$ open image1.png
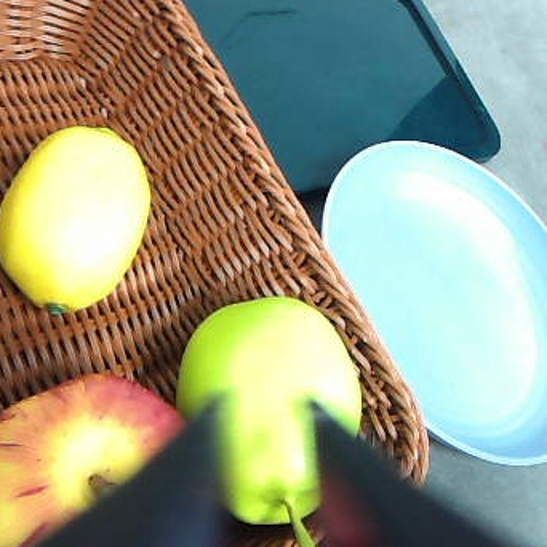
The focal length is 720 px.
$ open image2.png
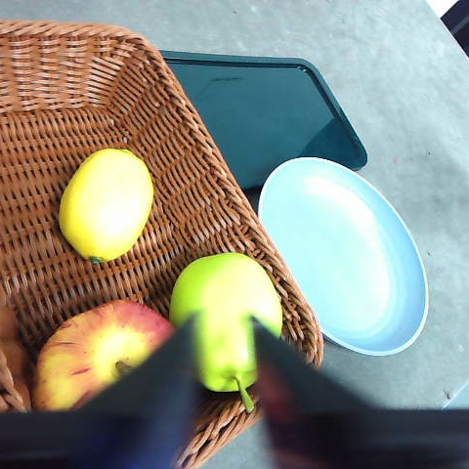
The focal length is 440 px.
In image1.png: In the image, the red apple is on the left.
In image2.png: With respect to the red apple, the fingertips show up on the right side of the frame.
